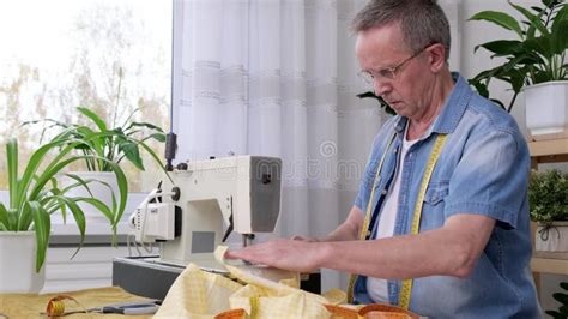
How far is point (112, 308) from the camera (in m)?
1.316
